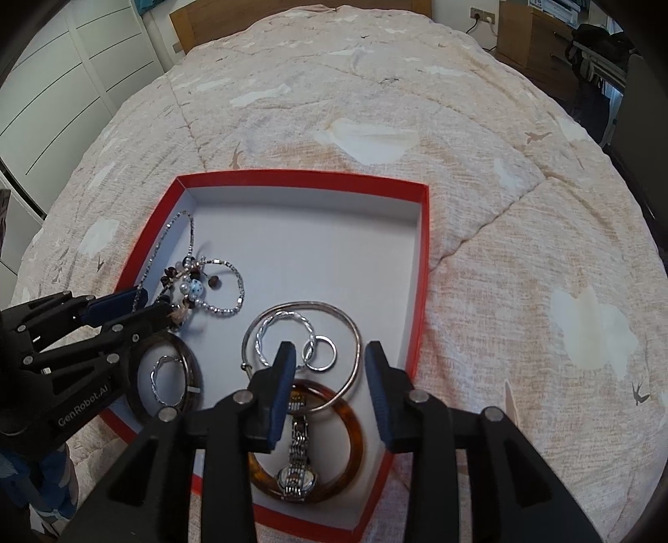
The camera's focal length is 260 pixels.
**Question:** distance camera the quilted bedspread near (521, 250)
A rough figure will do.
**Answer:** 146 millimetres

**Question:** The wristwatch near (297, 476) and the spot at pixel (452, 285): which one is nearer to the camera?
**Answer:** the wristwatch near (297, 476)

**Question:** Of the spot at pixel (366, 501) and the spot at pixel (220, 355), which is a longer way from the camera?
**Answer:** the spot at pixel (220, 355)

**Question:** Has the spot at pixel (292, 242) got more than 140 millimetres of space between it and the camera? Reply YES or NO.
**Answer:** YES

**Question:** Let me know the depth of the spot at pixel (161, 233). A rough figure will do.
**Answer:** 181 millimetres

